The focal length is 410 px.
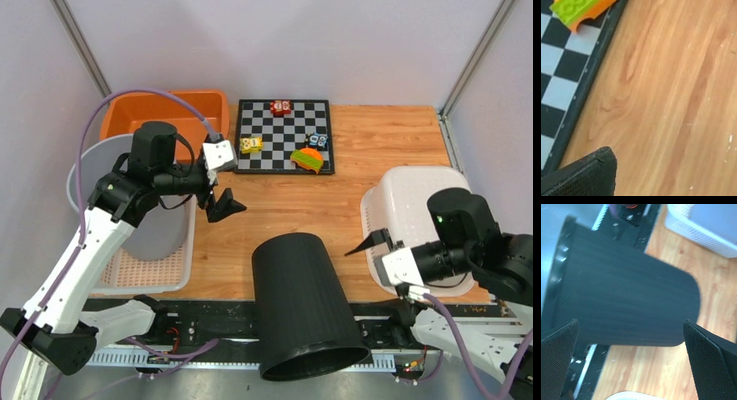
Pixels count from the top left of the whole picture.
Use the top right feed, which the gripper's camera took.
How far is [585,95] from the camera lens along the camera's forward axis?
50.9 cm

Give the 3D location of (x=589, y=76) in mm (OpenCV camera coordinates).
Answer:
(-55, -25, 510)

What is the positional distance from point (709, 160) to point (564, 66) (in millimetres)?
212

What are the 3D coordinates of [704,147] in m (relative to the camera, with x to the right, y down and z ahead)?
(0.075, 0.057, 0.459)

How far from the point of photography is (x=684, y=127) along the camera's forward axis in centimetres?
47.4

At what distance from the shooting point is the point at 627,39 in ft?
1.746

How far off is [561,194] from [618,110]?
396mm

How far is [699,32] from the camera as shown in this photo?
502 mm

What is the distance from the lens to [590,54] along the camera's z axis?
20.48 inches

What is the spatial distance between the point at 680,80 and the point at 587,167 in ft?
1.218

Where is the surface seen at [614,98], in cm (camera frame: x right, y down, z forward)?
(-2.7, 0.1, 51.4)

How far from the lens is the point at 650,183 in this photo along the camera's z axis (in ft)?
1.537

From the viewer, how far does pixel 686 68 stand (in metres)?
0.494

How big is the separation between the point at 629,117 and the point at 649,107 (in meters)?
0.026

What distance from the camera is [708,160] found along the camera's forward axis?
17.84 inches

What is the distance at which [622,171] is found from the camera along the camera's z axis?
485 mm
